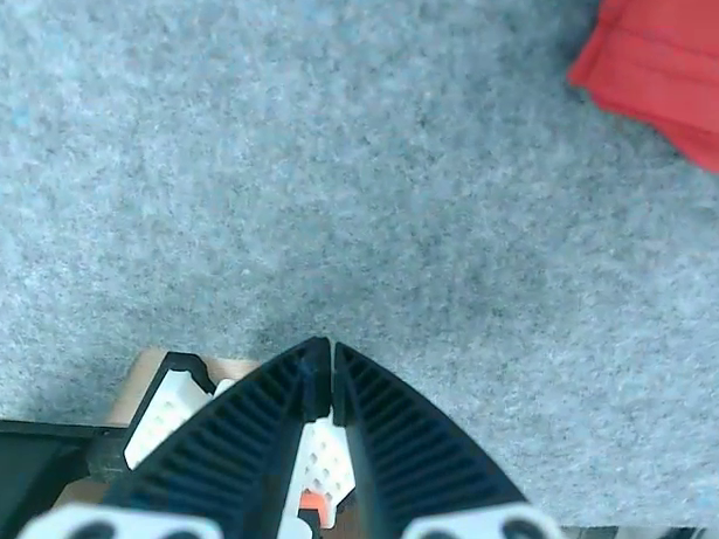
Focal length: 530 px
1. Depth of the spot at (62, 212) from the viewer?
Approx. 0.204 meters.
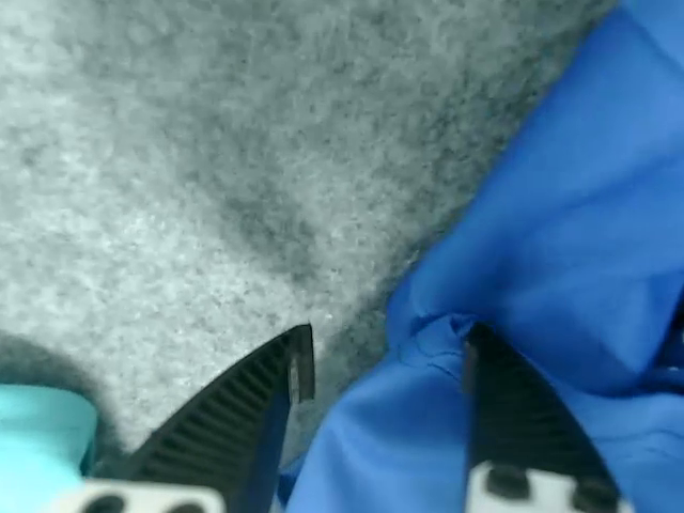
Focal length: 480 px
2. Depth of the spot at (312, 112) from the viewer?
Approx. 0.115 meters.
